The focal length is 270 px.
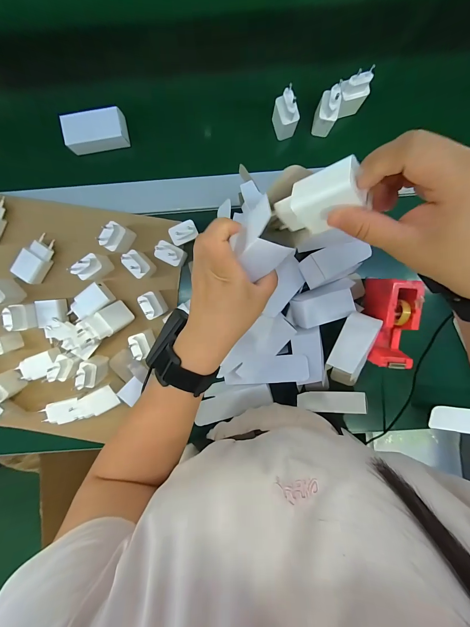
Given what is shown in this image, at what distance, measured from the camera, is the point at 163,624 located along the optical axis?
0.132 m

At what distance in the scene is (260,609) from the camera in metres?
0.136

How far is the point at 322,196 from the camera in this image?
0.184 m

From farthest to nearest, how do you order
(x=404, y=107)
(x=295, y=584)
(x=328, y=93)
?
(x=404, y=107)
(x=328, y=93)
(x=295, y=584)

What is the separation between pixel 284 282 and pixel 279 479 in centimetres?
26.0

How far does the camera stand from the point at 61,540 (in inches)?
7.89

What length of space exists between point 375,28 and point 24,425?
3.466ft

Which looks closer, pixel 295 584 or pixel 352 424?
pixel 295 584

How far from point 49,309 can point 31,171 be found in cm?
27.0

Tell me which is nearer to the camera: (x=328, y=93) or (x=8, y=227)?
(x=328, y=93)

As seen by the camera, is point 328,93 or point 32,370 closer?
point 328,93

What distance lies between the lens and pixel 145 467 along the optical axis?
257mm

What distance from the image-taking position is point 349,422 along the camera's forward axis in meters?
0.477

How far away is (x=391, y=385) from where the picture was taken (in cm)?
46.8

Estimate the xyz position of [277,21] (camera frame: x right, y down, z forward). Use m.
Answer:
(0.100, -0.683, 0.622)

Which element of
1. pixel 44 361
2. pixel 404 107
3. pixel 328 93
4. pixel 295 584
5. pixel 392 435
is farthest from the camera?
pixel 392 435

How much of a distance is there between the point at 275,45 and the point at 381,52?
244mm

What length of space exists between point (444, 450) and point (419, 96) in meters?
1.004

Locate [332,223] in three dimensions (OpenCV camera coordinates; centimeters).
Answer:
(6.9, -6.4, 18.7)

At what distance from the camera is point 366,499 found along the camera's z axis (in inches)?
7.07

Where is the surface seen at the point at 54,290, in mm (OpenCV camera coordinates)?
(-316, -40, 463)

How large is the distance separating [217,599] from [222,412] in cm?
31.6

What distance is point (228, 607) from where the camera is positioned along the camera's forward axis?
0.135m
